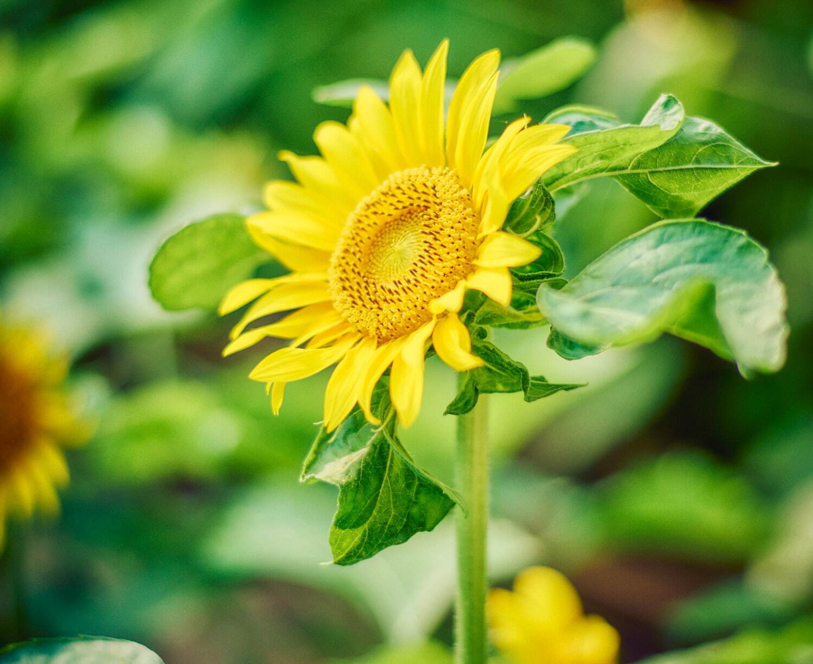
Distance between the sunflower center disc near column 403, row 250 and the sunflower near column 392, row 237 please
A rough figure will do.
Approximately 16 millimeters.
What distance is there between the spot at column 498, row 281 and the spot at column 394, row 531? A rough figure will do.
Approximately 95 millimeters.
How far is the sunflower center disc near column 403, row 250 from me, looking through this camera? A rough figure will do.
Approximately 441 millimeters.
